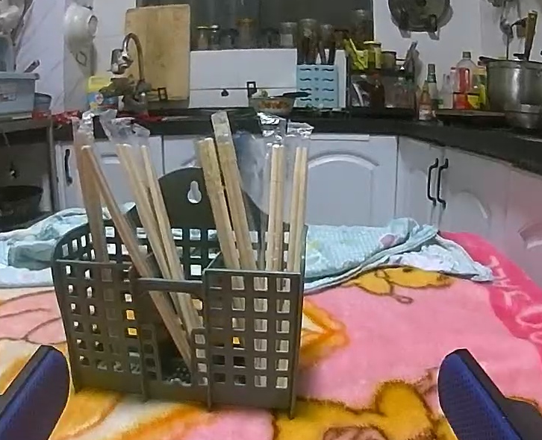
### What is the true 3D distance from the spot at pixel (60, 138) to the spot at pixel (529, 121)?
151 cm.

### Give me the range from the camera to the spot at pixel (104, 98).
197 cm.

### From this vantage point, how far off is the spot at pixel (251, 60)?
203 cm.

